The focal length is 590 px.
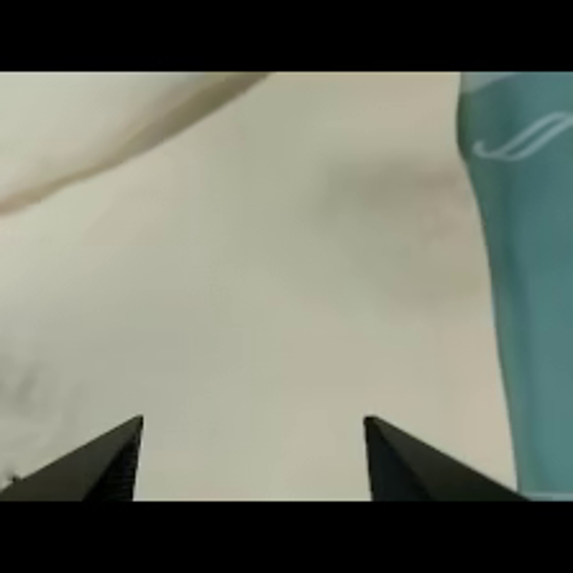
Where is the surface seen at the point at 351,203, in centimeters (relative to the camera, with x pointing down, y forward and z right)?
(-4.6, 23.4, 4.1)

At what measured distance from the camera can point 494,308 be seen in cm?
20.7

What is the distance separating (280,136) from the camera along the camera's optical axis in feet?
0.808

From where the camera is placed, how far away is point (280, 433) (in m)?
0.290

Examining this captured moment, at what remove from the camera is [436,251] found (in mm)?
216

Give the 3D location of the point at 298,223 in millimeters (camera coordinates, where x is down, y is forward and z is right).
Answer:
(-41, 253, 21)

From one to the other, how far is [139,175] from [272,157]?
0.089 m

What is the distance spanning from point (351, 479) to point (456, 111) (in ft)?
0.530

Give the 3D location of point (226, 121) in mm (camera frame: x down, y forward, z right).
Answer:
(-88, 263, -10)

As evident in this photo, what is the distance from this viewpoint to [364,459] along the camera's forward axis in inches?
10.27

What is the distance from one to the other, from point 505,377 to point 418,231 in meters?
0.062

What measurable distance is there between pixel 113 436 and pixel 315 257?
0.121 meters

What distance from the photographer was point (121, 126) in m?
0.306

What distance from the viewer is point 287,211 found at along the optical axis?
25.5 centimetres

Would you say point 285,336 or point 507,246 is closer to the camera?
point 507,246

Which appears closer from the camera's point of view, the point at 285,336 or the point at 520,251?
the point at 520,251

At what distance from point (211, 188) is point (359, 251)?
83mm

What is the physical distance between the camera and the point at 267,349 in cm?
28.2

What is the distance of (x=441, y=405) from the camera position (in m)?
0.231

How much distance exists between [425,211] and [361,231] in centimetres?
2.8
